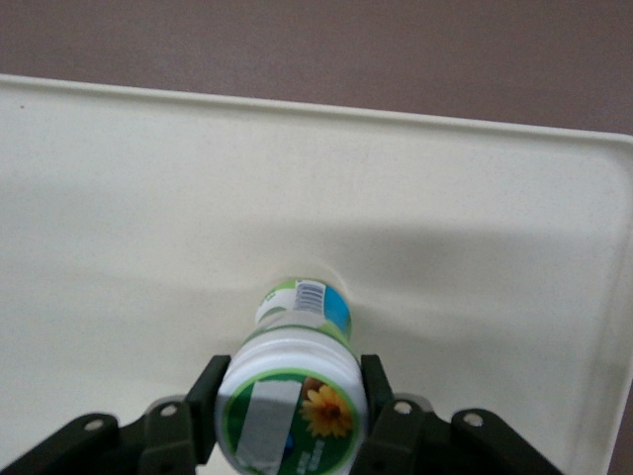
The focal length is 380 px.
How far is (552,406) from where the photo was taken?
0.210 m

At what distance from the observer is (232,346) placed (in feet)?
0.700

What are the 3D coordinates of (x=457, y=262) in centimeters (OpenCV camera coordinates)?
(7.2, 1.3, 20.0)

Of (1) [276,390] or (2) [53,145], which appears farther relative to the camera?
(2) [53,145]

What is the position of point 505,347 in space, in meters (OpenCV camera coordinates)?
(0.101, 0.060, 0.206)

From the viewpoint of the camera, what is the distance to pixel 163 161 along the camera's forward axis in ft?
0.649

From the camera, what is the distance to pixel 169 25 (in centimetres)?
18.8

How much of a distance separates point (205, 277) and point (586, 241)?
0.658ft

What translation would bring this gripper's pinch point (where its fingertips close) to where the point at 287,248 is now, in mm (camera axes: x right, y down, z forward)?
(-8, -48, 48)

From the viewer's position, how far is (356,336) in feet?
0.686

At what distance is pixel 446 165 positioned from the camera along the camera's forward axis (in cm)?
19.2

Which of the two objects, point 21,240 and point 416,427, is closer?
point 416,427

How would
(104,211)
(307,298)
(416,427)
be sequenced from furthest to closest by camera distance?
1. (104,211)
2. (307,298)
3. (416,427)

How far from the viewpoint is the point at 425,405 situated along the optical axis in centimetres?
10.4

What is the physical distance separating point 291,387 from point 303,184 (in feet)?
0.349

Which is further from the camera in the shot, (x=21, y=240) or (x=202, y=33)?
(x=21, y=240)

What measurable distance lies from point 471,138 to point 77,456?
19.4 centimetres

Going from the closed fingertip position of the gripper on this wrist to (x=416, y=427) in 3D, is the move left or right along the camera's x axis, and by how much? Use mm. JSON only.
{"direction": "right", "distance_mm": 34}

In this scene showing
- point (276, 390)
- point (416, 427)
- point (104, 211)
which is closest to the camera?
point (416, 427)

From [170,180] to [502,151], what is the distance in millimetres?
171

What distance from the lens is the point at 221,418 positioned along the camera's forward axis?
12.4 cm

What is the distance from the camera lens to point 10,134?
199 mm

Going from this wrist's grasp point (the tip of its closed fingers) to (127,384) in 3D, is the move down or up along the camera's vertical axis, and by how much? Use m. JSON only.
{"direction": "down", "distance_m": 0.032}

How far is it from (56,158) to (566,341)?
290 mm

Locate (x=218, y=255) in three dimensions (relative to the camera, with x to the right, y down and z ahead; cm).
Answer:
(-5.5, 1.0, 20.5)

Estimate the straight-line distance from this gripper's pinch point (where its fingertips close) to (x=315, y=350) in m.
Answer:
0.035

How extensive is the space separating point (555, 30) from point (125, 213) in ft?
0.770
